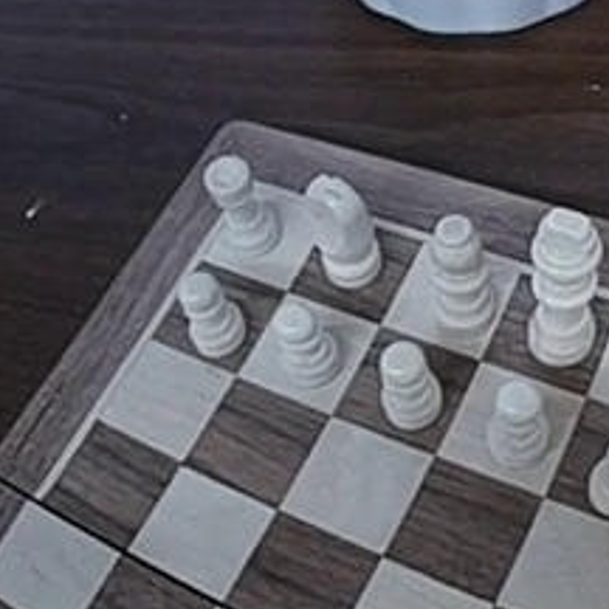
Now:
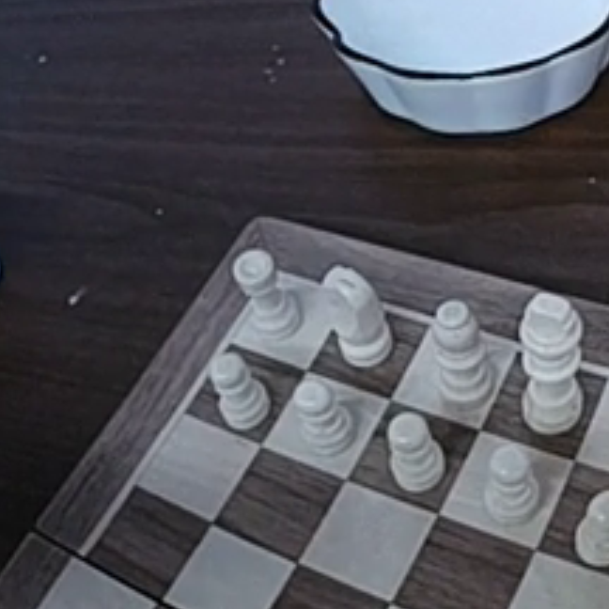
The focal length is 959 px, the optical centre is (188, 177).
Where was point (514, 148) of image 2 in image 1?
[511, 50]
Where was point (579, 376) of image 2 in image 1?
[594, 302]
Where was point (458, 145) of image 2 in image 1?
[450, 46]
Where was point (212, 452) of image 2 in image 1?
[182, 383]
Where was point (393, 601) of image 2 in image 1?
[385, 554]
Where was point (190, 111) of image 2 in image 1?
[158, 9]
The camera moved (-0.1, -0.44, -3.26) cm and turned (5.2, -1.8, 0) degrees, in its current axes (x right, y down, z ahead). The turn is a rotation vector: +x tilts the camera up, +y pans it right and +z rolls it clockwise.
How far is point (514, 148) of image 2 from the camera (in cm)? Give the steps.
Match in image 1: (511, 50)
Lens distortion: too large to triangulate
Depth by eye ≈ 37.3 cm
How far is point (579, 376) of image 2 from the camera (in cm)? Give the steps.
Match in image 1: (594, 302)
Lens distortion: too large to triangulate
Depth by eye ≈ 27.0 cm
